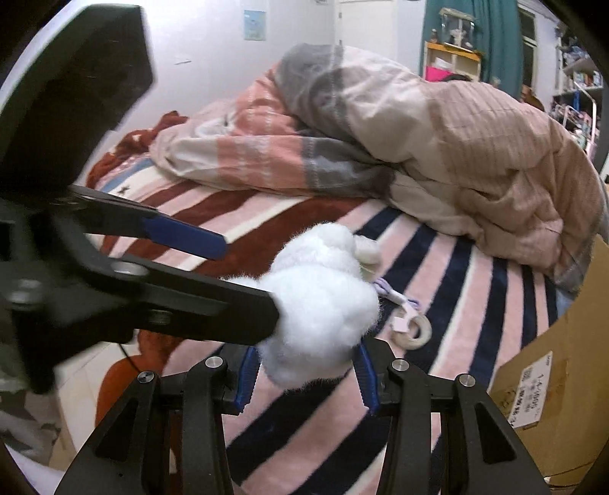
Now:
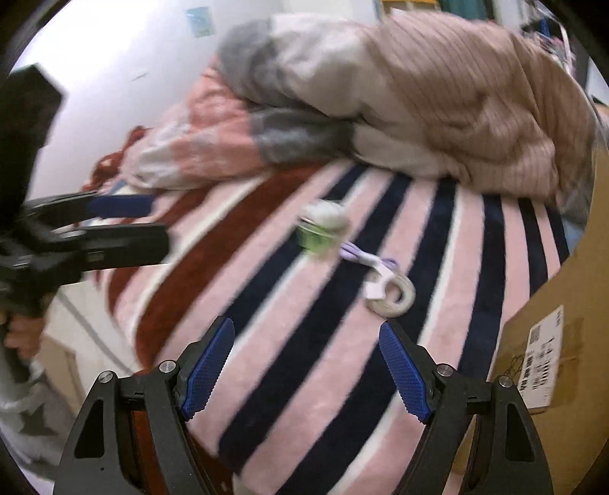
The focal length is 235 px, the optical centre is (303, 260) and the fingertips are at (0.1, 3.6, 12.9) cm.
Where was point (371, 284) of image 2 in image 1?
[398, 319]
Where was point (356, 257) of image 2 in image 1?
[387, 293]
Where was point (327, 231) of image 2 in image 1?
[363, 265]
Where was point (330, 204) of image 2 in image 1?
[369, 241]
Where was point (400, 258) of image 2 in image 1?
[421, 300]
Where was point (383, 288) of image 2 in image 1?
[407, 324]
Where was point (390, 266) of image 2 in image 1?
[414, 306]
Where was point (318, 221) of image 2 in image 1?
[358, 255]
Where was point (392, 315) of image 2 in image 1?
[409, 347]
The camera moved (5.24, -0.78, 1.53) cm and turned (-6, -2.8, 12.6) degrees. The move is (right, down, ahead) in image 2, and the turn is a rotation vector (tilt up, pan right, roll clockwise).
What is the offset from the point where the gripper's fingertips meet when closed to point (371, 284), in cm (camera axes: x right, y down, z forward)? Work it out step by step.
Same point in image 1: (398, 319)
Lens distortion: too large to triangulate
Estimated depth ≈ 19.4 cm
Right of the camera ≈ 5.8 cm
Down from the camera ≈ 2.1 cm
Offset = (right, down, depth) − fingertips = (5.8, 2.1, 19.4) − (0.1, 3.6, 12.9) = (5.7, -1.5, 6.5) cm
Would closing now pinch that exact spot? no
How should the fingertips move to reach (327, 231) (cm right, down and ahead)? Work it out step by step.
Same point in image 1: (363, 265)
Lens distortion: small
Without the rotation = (363, 265) rotated by (6, 2.8, -12.6) degrees = (373, 226)
Disparity in x = 373 − 327 = 46 px
Pixels from centre = 373 − 303 = 70 px
Depth = (focal length × move right − pixels from centre × move ahead) / disparity = (235 × 5.24 − 70 × 1.53) / 46 = (1231.4 − 107.1) / 46 = 1124.3 / 46 = 24.4 cm
Right of the camera = (x − centre x) × depth / focal length = (327 − 303) × 24.4 / 235 = 2.5 cm
Down from the camera = (y − centre y) × depth / focal length = (231 − 260) × 24.4 / 235 = -3.0 cm
Offset = (right, down, depth) − fingertips = (2.5, -3.0, 24.4) − (0.1, 3.6, 12.9) = (2.4, -6.6, 11.5) cm
Would closing now pinch that exact spot? no
